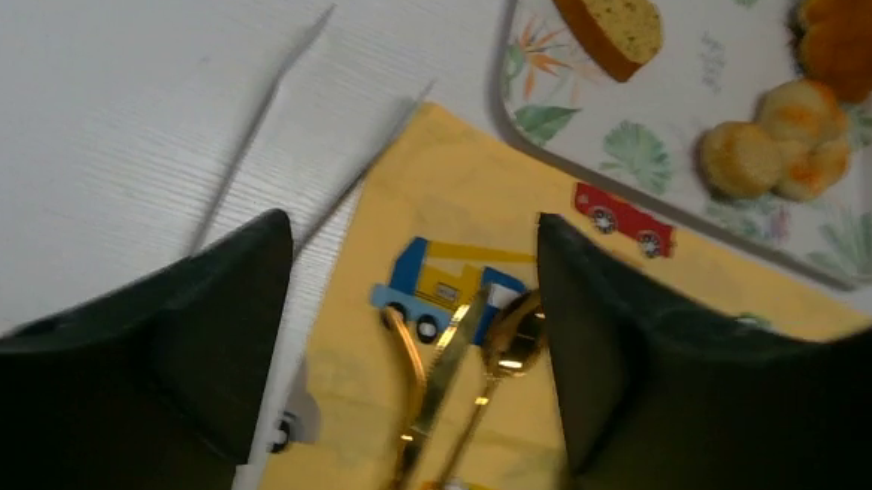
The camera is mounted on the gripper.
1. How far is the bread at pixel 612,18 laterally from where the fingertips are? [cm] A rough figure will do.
right: 15
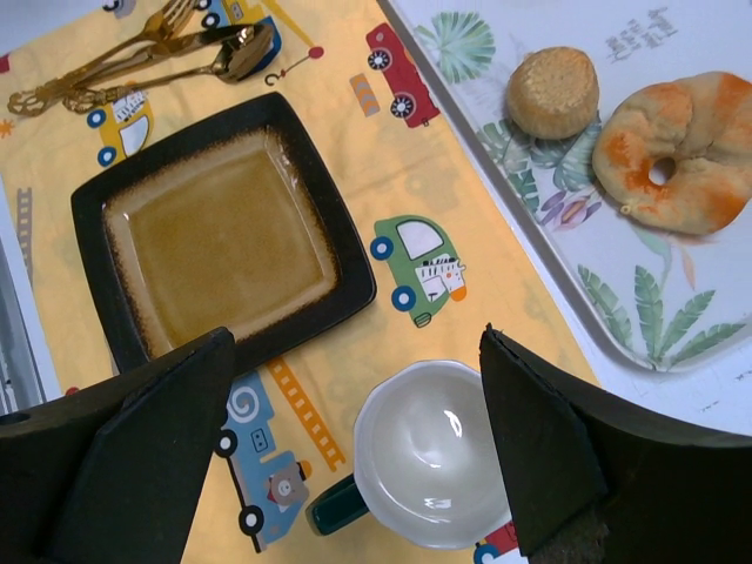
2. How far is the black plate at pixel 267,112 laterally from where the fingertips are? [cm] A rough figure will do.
left: 8
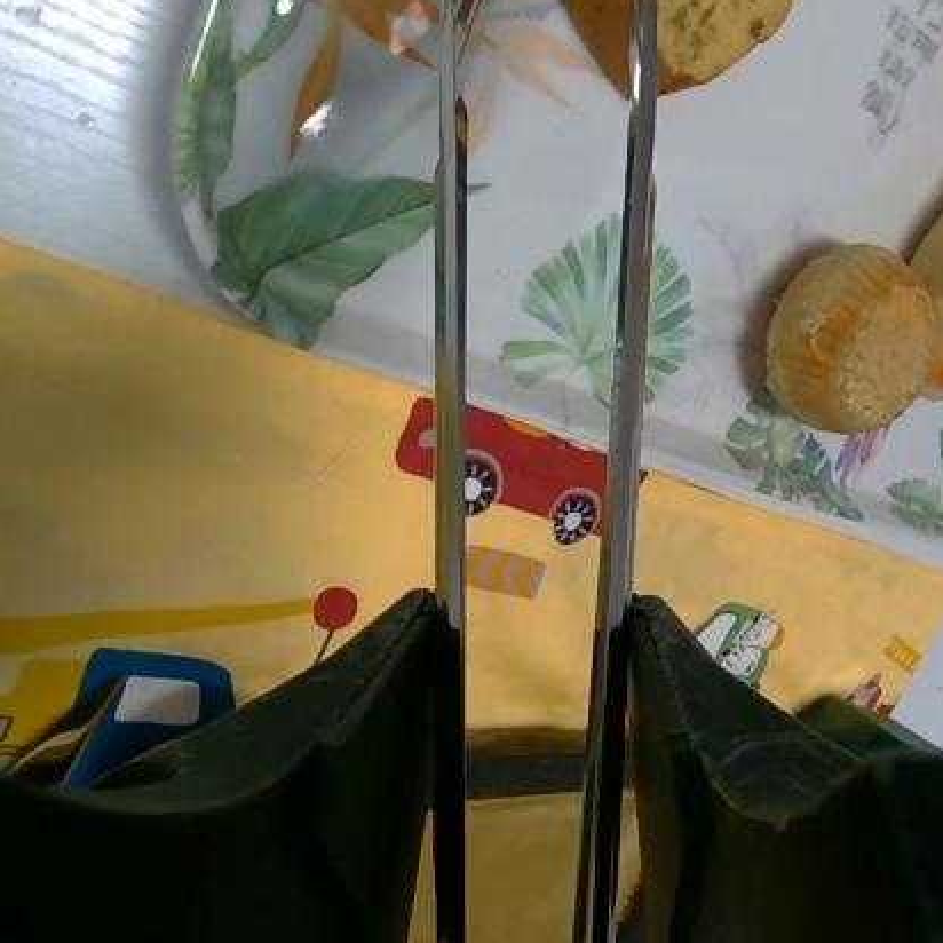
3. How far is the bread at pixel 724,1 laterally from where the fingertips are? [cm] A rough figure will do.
right: 4
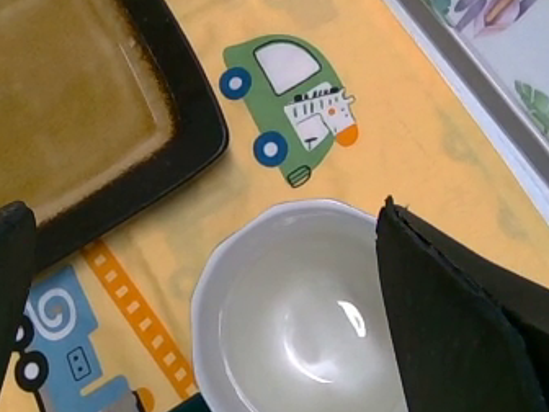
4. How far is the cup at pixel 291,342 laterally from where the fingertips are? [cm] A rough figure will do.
right: 3
